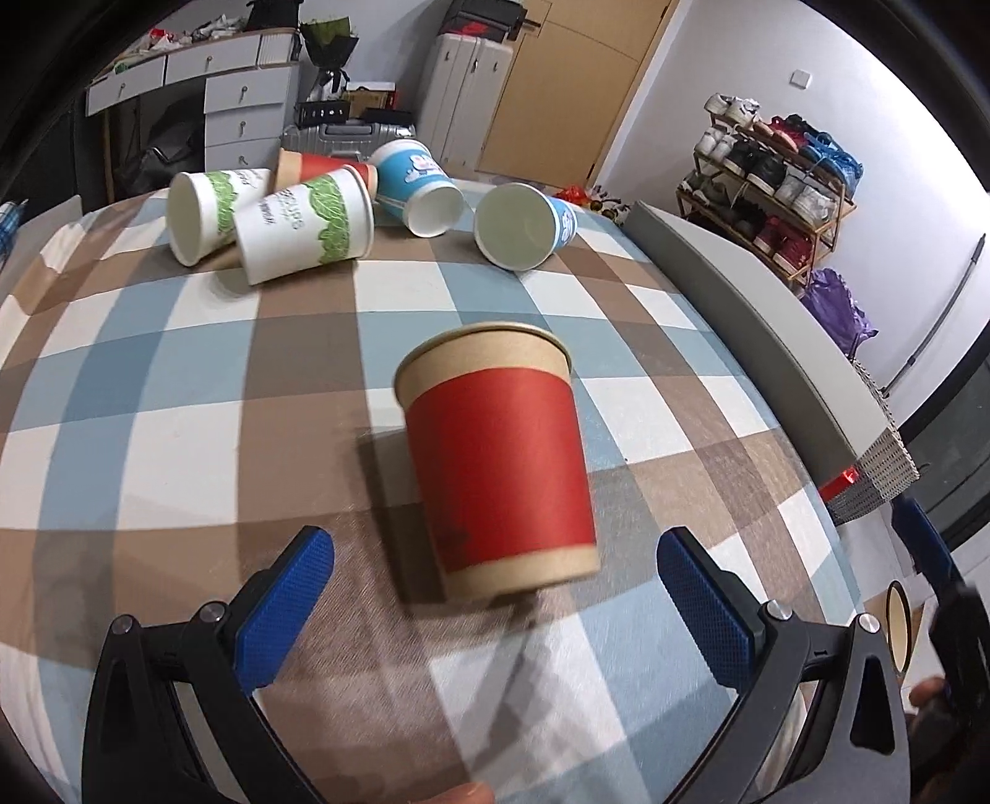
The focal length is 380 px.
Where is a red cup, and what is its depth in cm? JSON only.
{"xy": [499, 458], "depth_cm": 10.9}
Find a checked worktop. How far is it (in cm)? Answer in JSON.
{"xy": [186, 446], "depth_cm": 12.7}
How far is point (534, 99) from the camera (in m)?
1.448
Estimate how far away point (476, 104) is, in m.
1.079
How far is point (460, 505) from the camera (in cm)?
10.7
